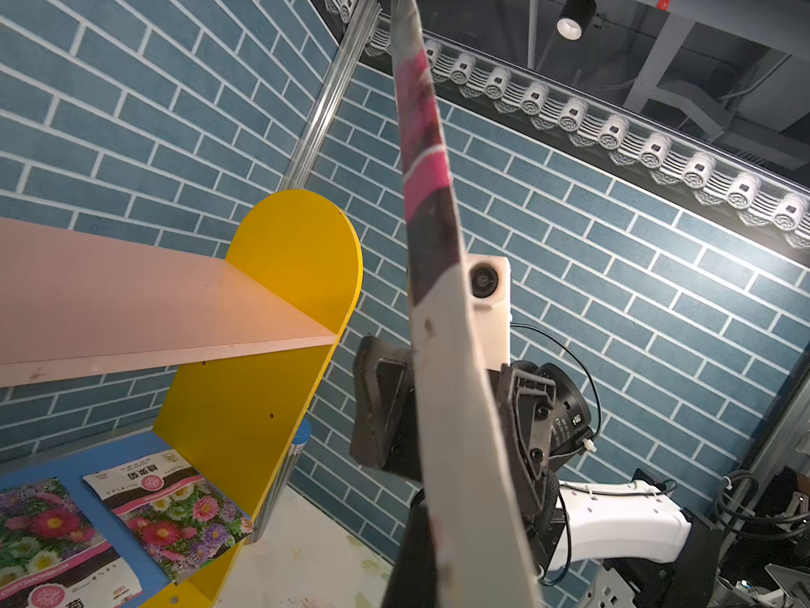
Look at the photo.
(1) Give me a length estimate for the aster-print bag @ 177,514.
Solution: Approximately 6.5 inches.
